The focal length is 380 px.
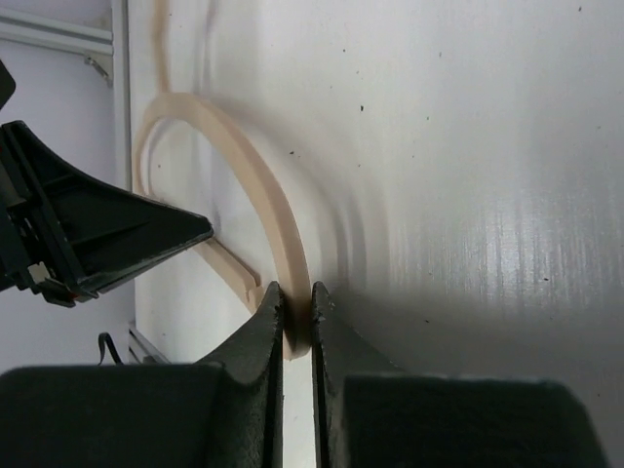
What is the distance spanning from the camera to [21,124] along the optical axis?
0.21 m

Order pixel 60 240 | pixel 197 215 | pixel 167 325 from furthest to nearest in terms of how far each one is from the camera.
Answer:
pixel 167 325
pixel 197 215
pixel 60 240

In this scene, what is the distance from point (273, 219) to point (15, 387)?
105 millimetres

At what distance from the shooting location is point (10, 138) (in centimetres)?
20.5

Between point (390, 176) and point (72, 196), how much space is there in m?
0.19

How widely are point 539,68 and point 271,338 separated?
8.4cm

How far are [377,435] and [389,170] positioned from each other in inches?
3.79

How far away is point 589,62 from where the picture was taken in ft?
0.24

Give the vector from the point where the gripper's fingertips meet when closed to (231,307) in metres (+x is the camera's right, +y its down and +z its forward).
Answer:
(-0.047, 0.025, 0.094)

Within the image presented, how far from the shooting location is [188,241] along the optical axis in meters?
0.24

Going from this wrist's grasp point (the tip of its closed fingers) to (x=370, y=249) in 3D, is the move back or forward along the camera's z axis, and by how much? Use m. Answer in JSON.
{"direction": "back", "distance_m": 0.020}

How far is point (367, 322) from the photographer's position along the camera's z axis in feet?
0.43

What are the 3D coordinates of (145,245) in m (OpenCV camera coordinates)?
(-0.099, 0.005, 0.228)

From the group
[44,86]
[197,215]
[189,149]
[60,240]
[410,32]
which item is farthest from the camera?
[44,86]

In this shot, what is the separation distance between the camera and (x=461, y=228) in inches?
3.88

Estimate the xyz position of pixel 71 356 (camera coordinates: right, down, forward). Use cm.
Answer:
(-38.4, 19.0, 60.4)

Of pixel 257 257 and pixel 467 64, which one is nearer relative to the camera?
pixel 467 64

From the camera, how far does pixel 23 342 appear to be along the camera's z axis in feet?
1.87

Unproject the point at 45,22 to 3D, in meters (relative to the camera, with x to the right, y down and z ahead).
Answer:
(-0.392, -0.315, 0.556)

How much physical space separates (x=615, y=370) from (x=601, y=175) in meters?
0.04

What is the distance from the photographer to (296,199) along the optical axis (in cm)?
17.1

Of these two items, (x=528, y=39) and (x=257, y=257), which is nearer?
(x=528, y=39)

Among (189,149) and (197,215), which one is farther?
(189,149)

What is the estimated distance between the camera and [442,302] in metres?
0.10

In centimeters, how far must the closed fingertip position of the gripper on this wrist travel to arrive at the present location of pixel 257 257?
6.4

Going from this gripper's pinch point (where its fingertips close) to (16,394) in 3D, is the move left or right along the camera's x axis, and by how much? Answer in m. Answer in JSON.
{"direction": "left", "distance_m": 0.022}

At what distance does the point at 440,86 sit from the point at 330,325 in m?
0.07
